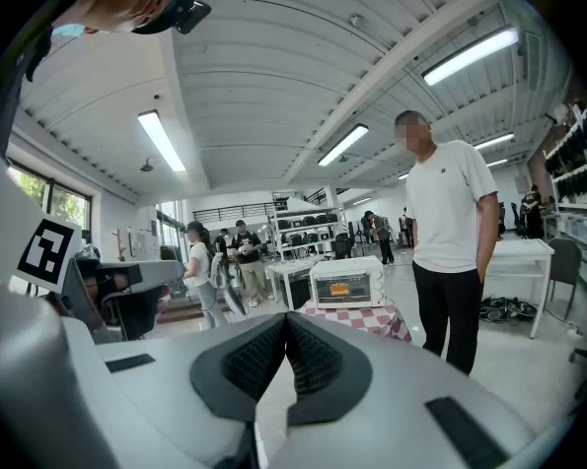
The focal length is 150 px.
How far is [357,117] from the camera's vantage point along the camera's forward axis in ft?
6.33

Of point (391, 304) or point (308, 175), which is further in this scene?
point (308, 175)

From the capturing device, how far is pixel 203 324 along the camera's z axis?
2.17 m

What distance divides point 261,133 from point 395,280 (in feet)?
12.42

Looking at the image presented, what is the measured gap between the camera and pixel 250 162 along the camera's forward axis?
280.9cm

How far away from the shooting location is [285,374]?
39.93 inches

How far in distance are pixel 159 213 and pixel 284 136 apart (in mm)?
5079

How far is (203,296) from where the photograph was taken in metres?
1.54

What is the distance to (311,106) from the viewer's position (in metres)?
1.66

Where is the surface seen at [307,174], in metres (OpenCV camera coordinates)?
(0.395, -1.689, 4.033)

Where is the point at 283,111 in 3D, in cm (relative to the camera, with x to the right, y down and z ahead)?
(-12.1, -166.8, 168.6)

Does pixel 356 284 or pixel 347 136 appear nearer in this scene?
pixel 356 284

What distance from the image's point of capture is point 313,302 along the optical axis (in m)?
0.99

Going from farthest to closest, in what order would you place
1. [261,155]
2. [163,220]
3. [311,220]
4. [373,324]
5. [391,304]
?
[163,220], [311,220], [261,155], [391,304], [373,324]

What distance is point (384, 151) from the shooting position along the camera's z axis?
10.005 ft

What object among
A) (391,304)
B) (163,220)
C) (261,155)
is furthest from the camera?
(163,220)

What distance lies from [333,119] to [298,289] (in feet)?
8.89

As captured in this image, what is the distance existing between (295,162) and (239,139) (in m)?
1.39

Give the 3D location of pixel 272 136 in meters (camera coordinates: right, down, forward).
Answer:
(-0.330, -1.619, 2.181)

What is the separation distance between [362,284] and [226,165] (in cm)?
308.2

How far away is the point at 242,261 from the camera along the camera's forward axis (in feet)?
8.95

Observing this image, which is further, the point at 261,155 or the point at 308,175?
the point at 308,175

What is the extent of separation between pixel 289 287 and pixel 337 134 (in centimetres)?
278.2
